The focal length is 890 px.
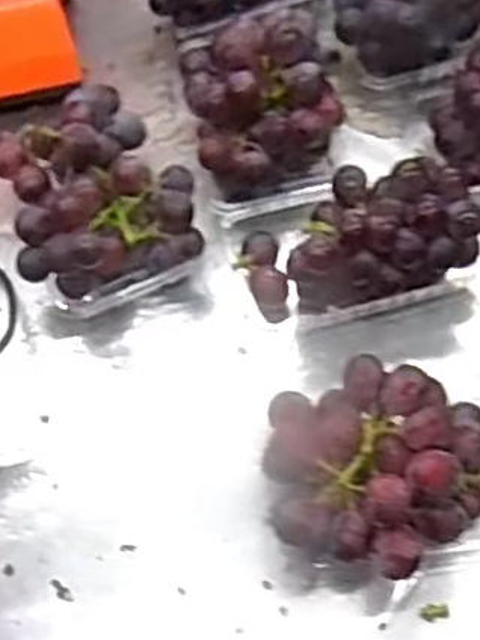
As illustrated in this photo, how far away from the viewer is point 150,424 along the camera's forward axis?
2.095 ft

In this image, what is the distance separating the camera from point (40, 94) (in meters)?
0.794

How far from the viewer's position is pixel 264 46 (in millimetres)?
721

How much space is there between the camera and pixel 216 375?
657 mm

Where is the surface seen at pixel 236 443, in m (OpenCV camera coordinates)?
(-0.003, 0.088, 0.623)

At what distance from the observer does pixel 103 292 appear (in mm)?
690

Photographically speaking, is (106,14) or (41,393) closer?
(41,393)

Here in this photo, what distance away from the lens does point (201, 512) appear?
1.940ft

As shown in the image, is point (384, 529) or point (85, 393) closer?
point (384, 529)

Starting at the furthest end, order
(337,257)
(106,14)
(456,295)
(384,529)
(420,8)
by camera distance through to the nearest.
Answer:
1. (106,14)
2. (420,8)
3. (456,295)
4. (337,257)
5. (384,529)

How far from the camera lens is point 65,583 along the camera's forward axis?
56.1 centimetres

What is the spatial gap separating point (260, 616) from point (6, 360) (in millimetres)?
267

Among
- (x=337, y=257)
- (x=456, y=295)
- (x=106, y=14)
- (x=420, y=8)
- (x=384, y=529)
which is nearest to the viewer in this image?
(x=384, y=529)

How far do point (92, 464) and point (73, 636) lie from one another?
0.124 metres

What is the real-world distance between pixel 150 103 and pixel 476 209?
310 millimetres

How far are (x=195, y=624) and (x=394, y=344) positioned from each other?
261 millimetres

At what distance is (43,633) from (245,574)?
0.135 metres

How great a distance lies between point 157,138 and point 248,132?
0.322 feet

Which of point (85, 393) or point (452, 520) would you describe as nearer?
point (452, 520)

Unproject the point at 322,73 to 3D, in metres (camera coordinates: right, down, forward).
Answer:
(0.062, -0.180, 0.694)

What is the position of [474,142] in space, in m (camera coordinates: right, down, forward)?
(0.180, -0.133, 0.704)

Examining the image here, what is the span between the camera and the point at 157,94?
2.635 feet

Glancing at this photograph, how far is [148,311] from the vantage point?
2.264ft
